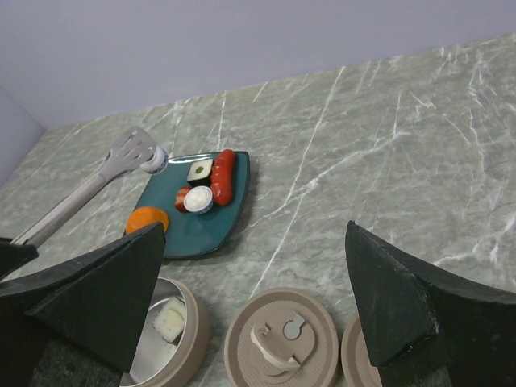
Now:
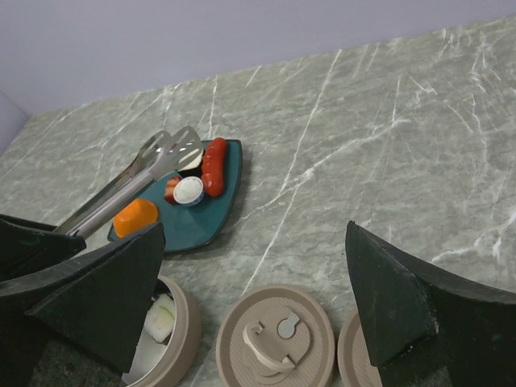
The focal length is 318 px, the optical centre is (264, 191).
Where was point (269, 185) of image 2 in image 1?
[275, 194]
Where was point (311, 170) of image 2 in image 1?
[316, 180]
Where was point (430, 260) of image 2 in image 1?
[430, 263]
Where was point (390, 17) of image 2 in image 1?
[391, 36]
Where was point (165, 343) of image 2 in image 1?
[175, 344]
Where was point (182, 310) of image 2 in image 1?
[192, 312]
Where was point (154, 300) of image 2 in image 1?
[164, 302]
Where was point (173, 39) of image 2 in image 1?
[185, 57]
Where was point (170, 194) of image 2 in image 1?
[180, 203]
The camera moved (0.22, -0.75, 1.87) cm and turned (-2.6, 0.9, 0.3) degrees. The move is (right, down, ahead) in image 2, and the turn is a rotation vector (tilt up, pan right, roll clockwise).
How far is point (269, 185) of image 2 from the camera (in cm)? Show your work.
Match in image 1: (275, 194)
Lens distortion: small
With the camera's turn undone = (275, 194) rotated by (2.6, -0.9, -0.3) degrees = (270, 180)
Parallax in y = 180 - 185 = -5 px, too small to triangulate
Depth ≈ 42.9 cm
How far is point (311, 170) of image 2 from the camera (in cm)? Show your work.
Match in image 1: (316, 180)
Lens distortion: small
With the camera's turn undone = (316, 180) rotated by (2.6, -0.9, -0.3) degrees = (311, 165)
Parallax in y = 165 - 170 = -5 px, too small to triangulate
Depth ≈ 42.1 cm
